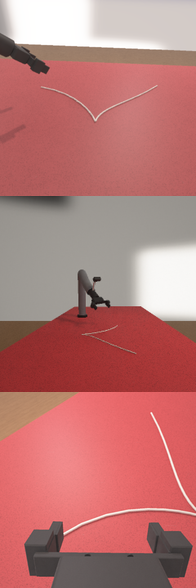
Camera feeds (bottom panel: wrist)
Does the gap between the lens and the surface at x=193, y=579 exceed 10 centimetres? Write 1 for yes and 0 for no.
1
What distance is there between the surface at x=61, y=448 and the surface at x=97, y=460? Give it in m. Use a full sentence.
In the real scene, the surface at x=61, y=448 and the surface at x=97, y=460 are separated by 0.114 metres, point to point.
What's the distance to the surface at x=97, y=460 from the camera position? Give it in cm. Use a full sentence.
In this image, the depth of the surface at x=97, y=460 is roughly 41.5 centimetres.
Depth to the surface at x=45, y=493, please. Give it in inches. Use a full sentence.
Measured from the camera, the surface at x=45, y=493 is 14.3 inches away.
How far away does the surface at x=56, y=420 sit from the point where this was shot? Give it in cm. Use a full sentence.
The distance between the lens and the surface at x=56, y=420 is 52.1 centimetres.
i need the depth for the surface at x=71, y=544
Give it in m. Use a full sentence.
The camera sees the surface at x=71, y=544 at a depth of 0.299 metres.
